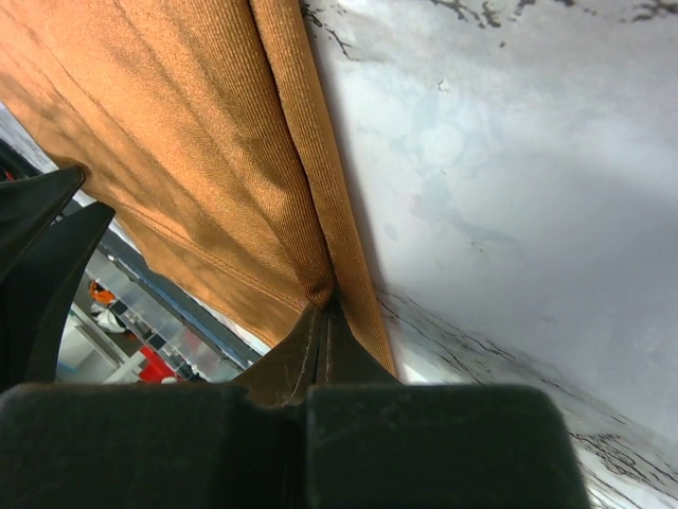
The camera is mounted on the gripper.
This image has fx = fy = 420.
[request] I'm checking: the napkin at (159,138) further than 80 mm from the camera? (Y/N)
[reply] Y
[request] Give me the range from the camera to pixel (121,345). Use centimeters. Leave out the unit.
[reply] 205.9
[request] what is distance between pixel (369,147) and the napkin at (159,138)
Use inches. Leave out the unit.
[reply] 3.4
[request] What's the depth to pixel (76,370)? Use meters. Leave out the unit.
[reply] 2.111
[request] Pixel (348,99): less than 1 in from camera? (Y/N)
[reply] N
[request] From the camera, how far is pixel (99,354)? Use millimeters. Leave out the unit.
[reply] 2075
